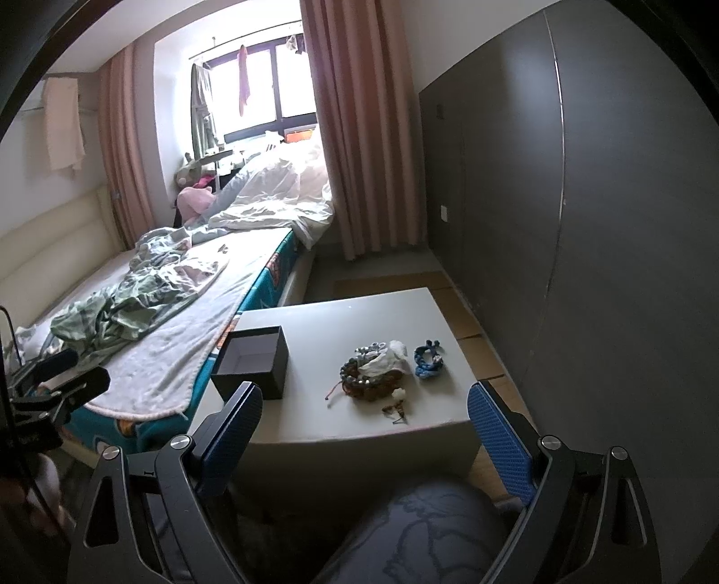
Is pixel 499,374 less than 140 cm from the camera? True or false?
true
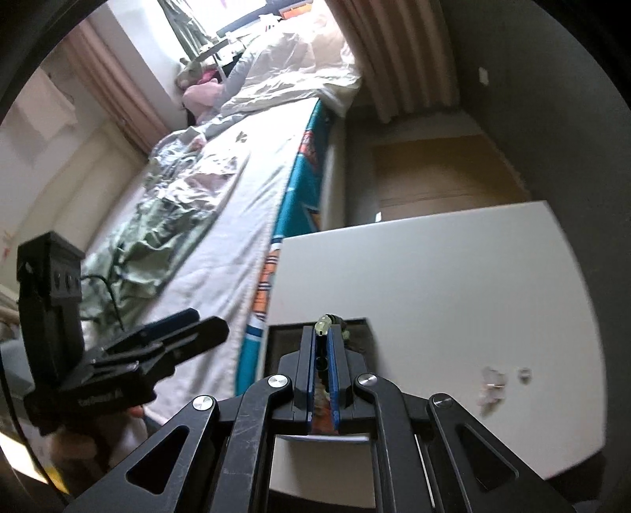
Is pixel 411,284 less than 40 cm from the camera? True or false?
true
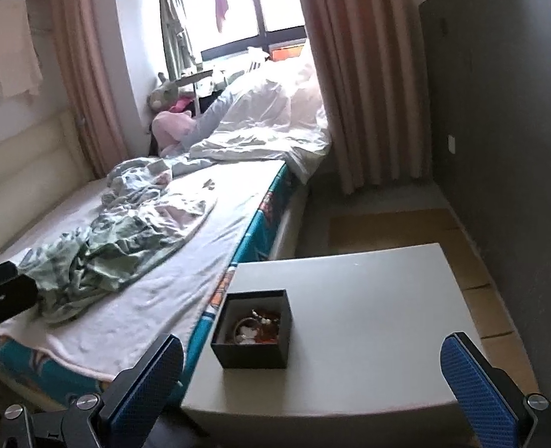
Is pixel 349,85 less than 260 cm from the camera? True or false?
true
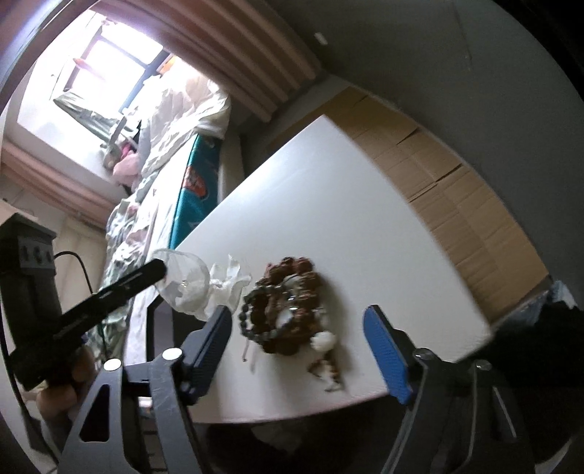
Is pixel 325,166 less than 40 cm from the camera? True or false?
true
